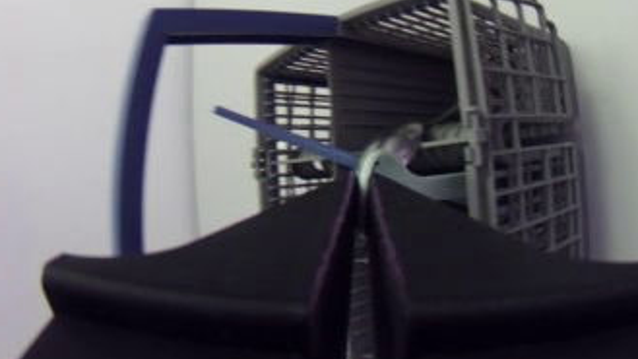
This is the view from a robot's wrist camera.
depth from camera for the spot at pixel <586, 226>
(1) 107 millimetres (2) 304 millimetres (3) 214 millimetres (4) 151 millimetres
Answer:
(3) 214 millimetres
closer one? the spot at pixel <351, 105> / the spot at pixel <49, 45>
(1) the spot at pixel <351, 105> (2) the spot at pixel <49, 45>
Answer:
(1) the spot at pixel <351, 105>
What's the distance to the spot at pixel <10, 290> from the camera position?
(1) 513 millimetres (2) 901 millimetres
Answer:
(1) 513 millimetres
depth of the spot at pixel <111, 160>
(1) 380 millimetres (2) 623 millimetres (3) 1674 millimetres (4) 1022 millimetres
Answer:
(2) 623 millimetres
So is the spot at pixel <386, 117> further from the camera than 430 millimetres, would you say?
(1) No (2) Yes
Answer:
(1) No
